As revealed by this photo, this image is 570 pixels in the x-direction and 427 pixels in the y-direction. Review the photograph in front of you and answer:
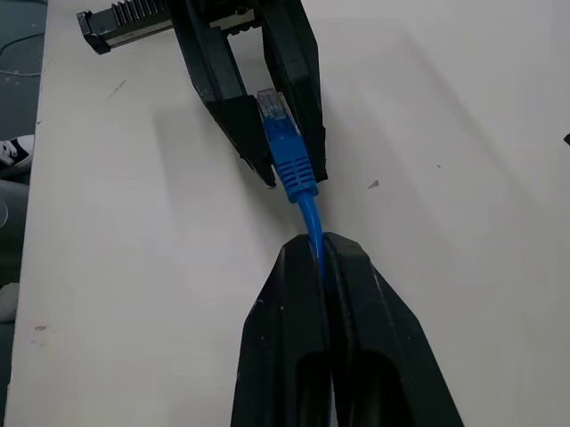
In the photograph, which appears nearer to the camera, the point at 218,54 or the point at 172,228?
the point at 218,54

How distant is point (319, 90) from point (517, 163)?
0.418 feet

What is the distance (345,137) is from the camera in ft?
0.620

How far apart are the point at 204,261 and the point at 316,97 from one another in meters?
0.086

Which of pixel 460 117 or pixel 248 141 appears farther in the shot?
pixel 460 117

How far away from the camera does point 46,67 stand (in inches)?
8.29

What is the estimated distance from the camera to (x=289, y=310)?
0.066 metres

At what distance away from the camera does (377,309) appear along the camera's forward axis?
6.6 cm

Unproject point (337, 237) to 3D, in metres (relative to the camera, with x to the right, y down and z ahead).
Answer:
(0.015, 0.006, 0.092)

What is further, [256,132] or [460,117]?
[460,117]

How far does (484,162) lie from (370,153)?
0.061 meters

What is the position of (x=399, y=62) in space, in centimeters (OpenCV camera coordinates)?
(7.3, -9.3, 21.4)

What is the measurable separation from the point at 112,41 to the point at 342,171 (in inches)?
4.63

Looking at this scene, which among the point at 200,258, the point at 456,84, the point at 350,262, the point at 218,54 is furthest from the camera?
the point at 456,84

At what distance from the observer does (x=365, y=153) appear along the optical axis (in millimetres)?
185

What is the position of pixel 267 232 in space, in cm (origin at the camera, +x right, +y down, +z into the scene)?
(-0.6, 0.9, 16.5)

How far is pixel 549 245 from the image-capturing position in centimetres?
16.4

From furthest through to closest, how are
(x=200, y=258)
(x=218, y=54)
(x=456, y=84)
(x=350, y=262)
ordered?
(x=456, y=84) → (x=200, y=258) → (x=218, y=54) → (x=350, y=262)

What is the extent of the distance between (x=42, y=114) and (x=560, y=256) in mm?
278

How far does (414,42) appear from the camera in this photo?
222mm

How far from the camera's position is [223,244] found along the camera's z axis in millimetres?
162

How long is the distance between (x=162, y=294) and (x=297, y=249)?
0.307ft

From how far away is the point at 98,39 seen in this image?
0.453 ft
